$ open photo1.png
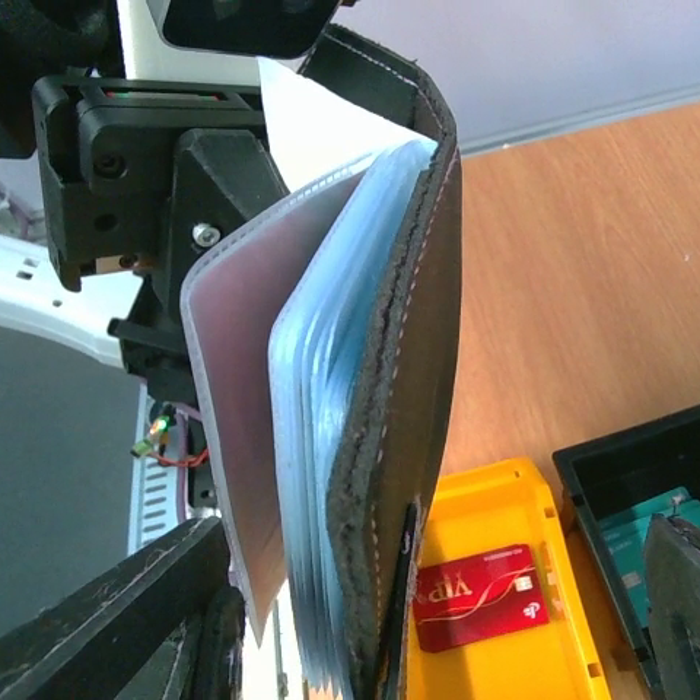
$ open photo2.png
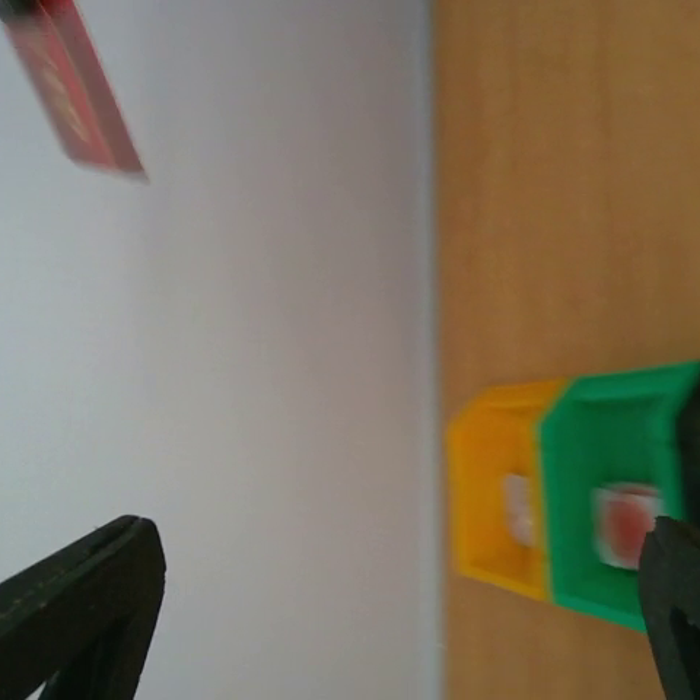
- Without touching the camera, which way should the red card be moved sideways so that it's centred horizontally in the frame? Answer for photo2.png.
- Right
